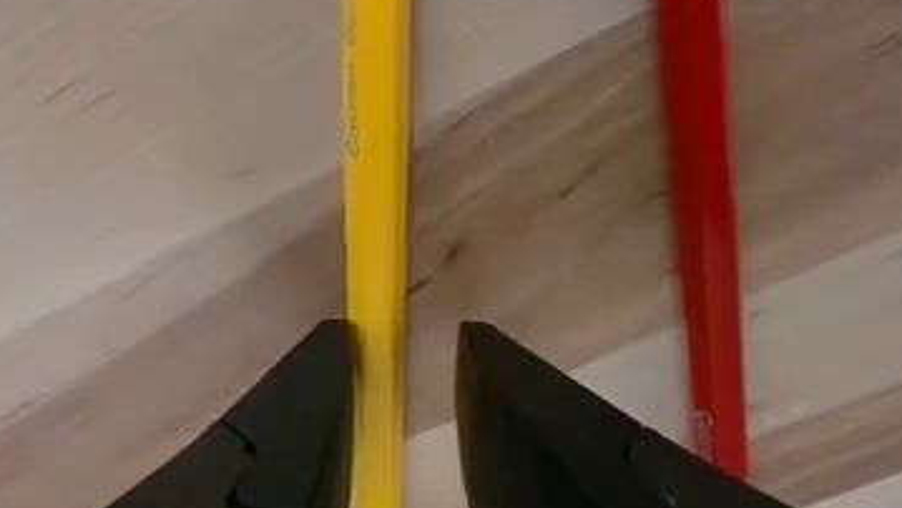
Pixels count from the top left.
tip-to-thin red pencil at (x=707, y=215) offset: 3.6 cm right, then 2.1 cm up, then 0.1 cm forward
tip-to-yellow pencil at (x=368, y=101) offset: 0.7 cm left, then 3.6 cm up, then 0.2 cm back
